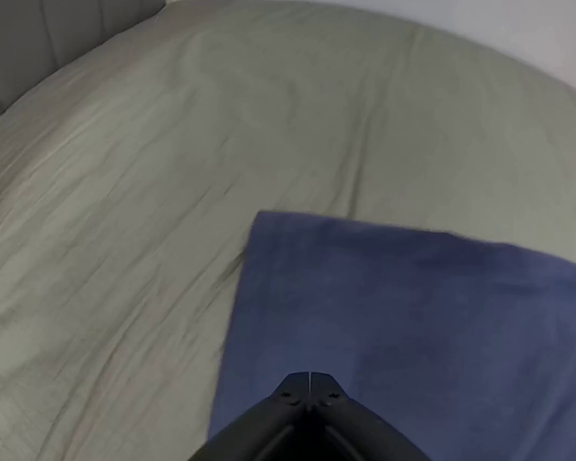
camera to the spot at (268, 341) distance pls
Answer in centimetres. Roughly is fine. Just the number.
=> 17
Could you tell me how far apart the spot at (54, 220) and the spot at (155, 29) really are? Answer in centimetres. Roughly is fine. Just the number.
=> 52
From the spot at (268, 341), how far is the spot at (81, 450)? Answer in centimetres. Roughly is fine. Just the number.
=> 13
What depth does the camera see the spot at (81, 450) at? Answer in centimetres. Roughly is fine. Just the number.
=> 12
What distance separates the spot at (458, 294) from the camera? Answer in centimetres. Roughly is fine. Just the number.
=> 18
